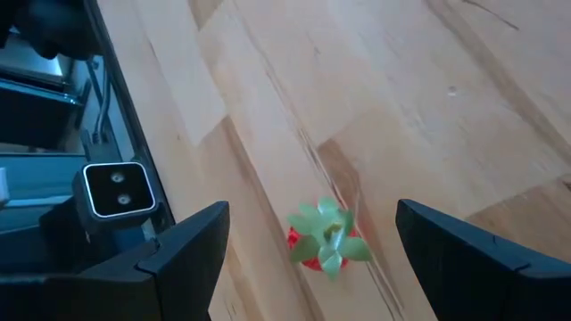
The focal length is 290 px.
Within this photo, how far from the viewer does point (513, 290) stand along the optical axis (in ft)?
0.191

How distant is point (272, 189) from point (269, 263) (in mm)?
45

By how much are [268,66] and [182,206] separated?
0.406ft

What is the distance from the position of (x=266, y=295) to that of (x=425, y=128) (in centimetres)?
13.2

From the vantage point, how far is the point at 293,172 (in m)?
0.165

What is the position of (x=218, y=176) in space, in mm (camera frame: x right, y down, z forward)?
(-50, 11, 199)

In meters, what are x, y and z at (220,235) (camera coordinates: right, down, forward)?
(-0.023, 0.024, 0.093)

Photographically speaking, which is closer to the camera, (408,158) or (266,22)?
(408,158)

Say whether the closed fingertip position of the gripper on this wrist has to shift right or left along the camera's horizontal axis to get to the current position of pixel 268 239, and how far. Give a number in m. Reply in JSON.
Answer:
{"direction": "left", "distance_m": 0.024}

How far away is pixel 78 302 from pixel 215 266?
0.174 ft

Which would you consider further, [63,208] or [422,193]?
[63,208]

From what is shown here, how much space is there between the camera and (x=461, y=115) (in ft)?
0.391

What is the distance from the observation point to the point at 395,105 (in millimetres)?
134

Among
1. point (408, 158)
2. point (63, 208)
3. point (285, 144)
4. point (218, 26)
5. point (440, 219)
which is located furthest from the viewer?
point (63, 208)

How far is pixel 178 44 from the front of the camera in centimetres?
22.4

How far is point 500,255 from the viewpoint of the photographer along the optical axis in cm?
6.4

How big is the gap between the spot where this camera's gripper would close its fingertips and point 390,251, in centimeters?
5.1

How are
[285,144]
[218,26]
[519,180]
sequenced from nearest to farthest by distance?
[519,180]
[285,144]
[218,26]

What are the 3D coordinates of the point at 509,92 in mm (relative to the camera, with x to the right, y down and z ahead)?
(84, -26, 110)

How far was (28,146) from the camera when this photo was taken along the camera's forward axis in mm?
2347

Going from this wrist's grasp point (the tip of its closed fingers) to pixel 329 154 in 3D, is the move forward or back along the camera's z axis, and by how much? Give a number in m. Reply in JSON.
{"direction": "forward", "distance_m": 0.043}

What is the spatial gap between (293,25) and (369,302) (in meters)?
0.153

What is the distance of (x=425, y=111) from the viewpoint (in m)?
0.127

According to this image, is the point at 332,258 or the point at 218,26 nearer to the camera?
the point at 332,258

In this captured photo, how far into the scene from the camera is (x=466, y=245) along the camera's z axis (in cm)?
7.1

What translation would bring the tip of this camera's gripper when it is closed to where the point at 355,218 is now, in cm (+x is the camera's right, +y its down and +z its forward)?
(2.2, 1.1, 3.6)

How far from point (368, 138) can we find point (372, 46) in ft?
0.146
